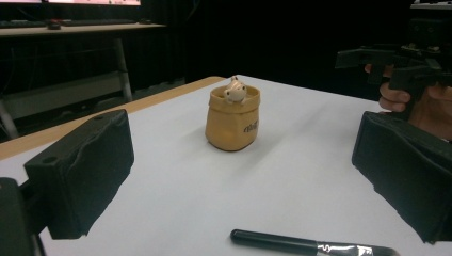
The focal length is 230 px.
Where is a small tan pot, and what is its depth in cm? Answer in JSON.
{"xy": [232, 117], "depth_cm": 31.8}
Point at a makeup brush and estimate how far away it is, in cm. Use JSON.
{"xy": [283, 245], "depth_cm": 19.9}
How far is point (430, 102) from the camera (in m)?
0.328
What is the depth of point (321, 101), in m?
0.538
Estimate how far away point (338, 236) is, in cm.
21.6
